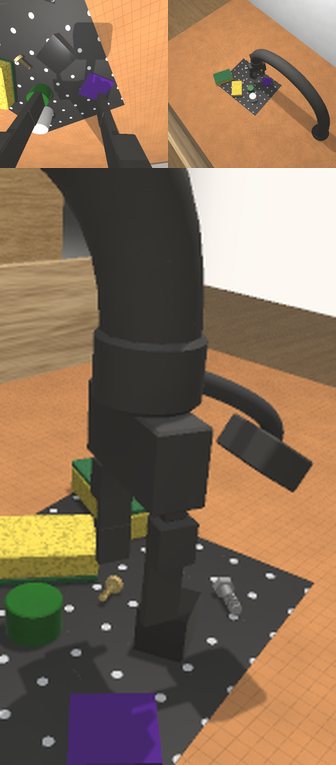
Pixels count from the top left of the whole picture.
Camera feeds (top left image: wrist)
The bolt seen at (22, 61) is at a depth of 5.4in.
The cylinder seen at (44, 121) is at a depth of 7.0in.
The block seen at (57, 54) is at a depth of 4.3in.
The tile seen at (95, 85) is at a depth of 6.9in.
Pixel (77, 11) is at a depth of 4.6in.
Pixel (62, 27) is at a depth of 4.9in.
